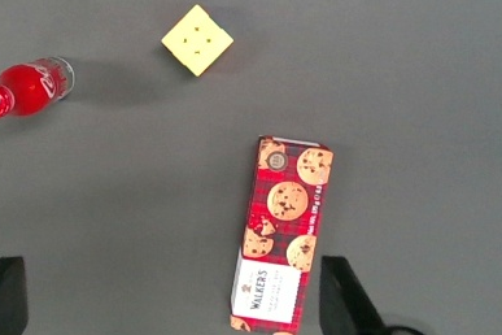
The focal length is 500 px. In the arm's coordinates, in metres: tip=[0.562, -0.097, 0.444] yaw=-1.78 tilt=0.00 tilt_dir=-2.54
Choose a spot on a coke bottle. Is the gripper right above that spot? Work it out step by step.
Coke bottle: at (27, 87)
Where the gripper would land: (192, 89)
Error right in the picture ≈ -0.153 m
Error up in the picture ≈ 0.021 m
Picture right, in the arm's axes = (cos(yaw), sin(yaw)) = (cos(-1.78), sin(-1.78)) = (-0.208, -0.978)
Picture up, in the arm's axes = (-sin(yaw), cos(yaw)) = (0.978, -0.208)
Move = error right * picture right + error up * picture up = -0.153 * (-0.208, -0.978) + 0.021 * (0.978, -0.208) = (0.052, 0.145) m
Target = tip + move = (0.562, -0.097) + (0.052, 0.145) = (0.614, 0.048) m
Length of the move = sqrt(0.052^2 + 0.145^2) = 0.154 m
Lined up (within 0.02 m)? 0.154 >= 0.02, so no
